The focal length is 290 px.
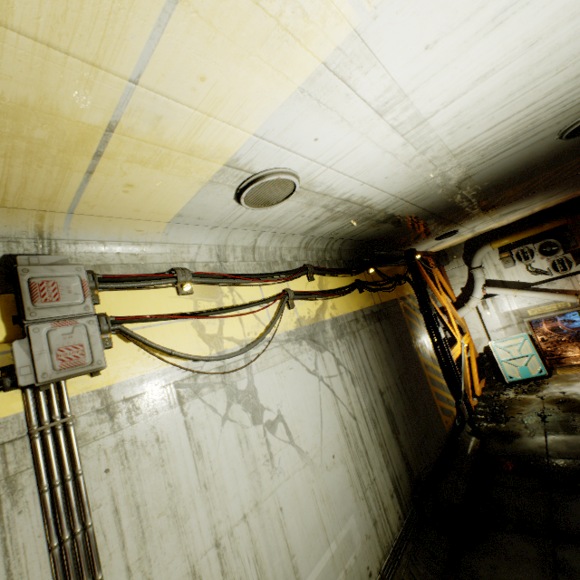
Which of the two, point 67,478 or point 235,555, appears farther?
point 235,555

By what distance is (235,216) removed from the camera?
4180 mm

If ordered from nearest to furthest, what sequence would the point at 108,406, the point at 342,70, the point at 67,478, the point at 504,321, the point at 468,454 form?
the point at 342,70 < the point at 67,478 < the point at 108,406 < the point at 468,454 < the point at 504,321

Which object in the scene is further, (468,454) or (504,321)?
(504,321)

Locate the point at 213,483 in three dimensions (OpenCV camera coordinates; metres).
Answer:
(-0.93, 2.35, 3.52)

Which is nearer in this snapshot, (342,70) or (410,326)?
(342,70)

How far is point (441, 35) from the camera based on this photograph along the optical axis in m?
2.25

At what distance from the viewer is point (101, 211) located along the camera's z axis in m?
3.11

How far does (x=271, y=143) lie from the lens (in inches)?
113

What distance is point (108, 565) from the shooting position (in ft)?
8.64

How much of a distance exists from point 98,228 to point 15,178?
0.99 meters

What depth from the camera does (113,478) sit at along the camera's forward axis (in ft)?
9.39

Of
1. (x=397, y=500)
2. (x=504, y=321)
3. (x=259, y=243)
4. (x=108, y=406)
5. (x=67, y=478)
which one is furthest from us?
(x=504, y=321)

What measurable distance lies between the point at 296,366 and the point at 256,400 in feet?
3.60

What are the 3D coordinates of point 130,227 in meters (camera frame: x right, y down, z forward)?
(-1.94, -0.76, 3.52)

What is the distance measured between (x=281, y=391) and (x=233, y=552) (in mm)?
2033

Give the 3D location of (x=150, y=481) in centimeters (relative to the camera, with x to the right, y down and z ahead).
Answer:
(-147, 203, 307)

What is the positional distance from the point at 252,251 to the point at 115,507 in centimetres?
385

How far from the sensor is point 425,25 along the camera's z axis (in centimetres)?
212

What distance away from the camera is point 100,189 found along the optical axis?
277cm

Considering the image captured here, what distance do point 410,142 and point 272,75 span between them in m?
2.30

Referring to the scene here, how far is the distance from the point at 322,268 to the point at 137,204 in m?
4.31

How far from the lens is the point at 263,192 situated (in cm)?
364
